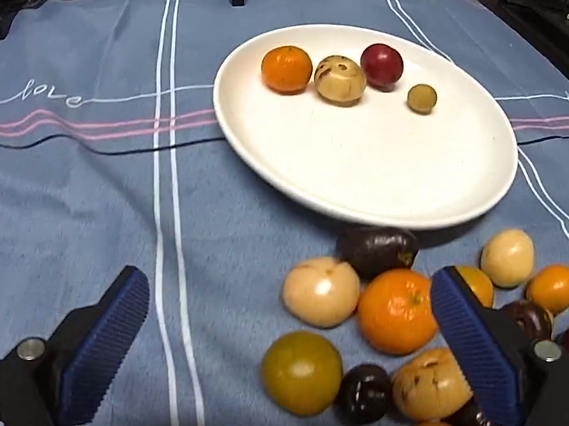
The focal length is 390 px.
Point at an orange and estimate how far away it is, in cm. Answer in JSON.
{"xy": [396, 319], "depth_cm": 17.7}
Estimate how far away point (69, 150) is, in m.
0.26
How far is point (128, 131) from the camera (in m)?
0.30
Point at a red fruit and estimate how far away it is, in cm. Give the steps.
Pixel: (382, 63)
Opposite edges: (364, 50), (397, 80)
Apparent size = √((397 − 364)² + (80 − 50)²) = 45 px
Actual size ≈ 4.2 cm
Distance = focal length × actual size ÷ apparent size = 390 × 4.2 ÷ 45 = 36.4 cm
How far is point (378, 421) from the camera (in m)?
0.16
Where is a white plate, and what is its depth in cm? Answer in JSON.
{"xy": [375, 161], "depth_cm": 29.8}
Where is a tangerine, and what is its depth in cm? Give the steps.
Pixel: (286, 69)
Opposite edges: (261, 69), (312, 69)
Apparent size = 312 − 261 = 51 px
Actual size ≈ 4.4 cm
Distance = focal length × actual size ÷ apparent size = 390 × 4.4 ÷ 51 = 33.6 cm
